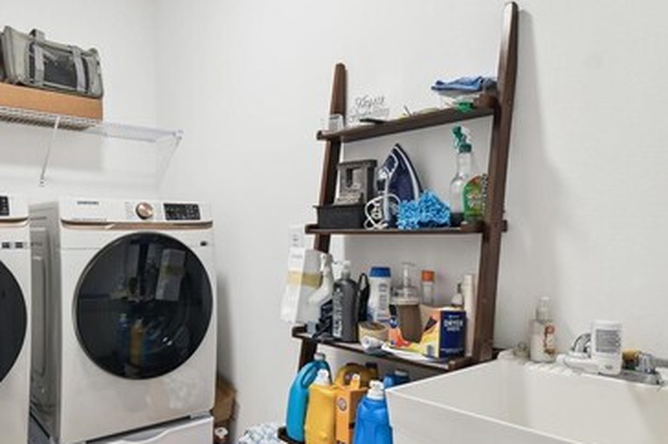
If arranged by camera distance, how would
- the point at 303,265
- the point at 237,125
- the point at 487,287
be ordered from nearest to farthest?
the point at 487,287 → the point at 303,265 → the point at 237,125

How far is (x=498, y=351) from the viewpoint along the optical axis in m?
1.56

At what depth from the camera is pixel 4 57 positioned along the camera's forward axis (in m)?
2.22

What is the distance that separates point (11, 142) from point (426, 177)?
2.00m

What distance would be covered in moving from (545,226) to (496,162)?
22cm

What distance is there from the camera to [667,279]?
1.35 metres

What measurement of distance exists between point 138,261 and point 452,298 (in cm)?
120

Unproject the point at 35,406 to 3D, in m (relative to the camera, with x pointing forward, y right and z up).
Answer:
(2.02, -1.28, -0.79)

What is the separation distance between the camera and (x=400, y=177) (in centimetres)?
176

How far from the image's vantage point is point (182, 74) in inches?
109

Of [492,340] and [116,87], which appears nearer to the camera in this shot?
[492,340]

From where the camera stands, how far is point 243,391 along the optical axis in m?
2.38

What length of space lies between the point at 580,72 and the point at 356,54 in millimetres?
771

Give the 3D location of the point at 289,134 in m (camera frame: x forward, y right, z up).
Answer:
(2.21, -0.20, 0.36)

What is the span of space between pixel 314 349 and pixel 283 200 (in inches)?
26.9

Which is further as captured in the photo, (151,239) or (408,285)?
(151,239)

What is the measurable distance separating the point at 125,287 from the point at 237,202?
0.69 metres

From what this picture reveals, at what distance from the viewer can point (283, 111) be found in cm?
224

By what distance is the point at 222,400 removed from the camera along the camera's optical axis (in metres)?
2.37

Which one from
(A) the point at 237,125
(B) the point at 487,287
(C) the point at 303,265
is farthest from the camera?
(A) the point at 237,125

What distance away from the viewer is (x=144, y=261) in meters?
2.04

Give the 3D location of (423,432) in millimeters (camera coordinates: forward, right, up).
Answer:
(1076, 169, -422)

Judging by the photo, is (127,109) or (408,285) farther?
(127,109)
